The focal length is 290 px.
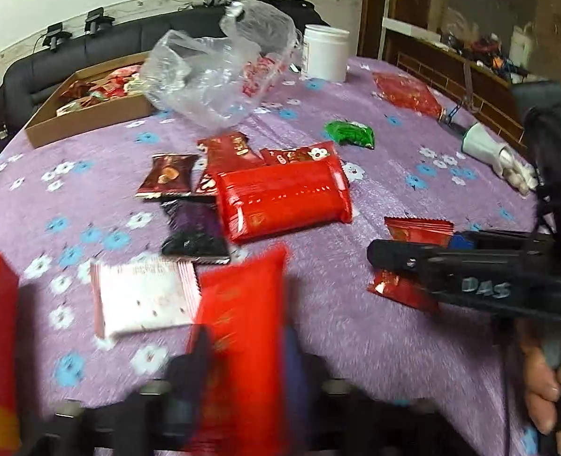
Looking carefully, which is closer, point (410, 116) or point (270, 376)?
point (270, 376)

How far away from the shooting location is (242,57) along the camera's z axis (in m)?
0.366

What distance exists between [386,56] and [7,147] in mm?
1658

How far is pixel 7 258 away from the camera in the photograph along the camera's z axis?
0.560ft

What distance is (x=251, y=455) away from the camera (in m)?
0.078

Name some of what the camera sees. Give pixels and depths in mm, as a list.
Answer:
- cardboard tray (86, 114): 313 mm
- long red snack pack (241, 348): 111 mm
- white jar (326, 52): 439 mm
- plastic bag (222, 76): 345 mm
- dark packet (192, 231): 192 mm
- white packet (142, 297): 156 mm

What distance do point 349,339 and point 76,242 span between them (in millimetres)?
216

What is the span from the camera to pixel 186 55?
32.9cm

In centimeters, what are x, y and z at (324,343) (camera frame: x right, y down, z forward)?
(2.7, 6.6, 15.8)

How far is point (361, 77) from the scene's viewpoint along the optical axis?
1.751 ft

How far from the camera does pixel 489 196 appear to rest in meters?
0.293

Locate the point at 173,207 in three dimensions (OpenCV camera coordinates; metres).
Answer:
(-0.077, -0.016, 0.201)

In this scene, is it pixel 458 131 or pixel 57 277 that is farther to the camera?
pixel 458 131

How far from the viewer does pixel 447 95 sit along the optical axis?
97.4cm

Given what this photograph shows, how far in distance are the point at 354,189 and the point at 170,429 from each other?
229 millimetres

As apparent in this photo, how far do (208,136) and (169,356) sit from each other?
0.798 feet

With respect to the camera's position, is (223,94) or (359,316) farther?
(223,94)

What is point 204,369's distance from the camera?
0.275 feet
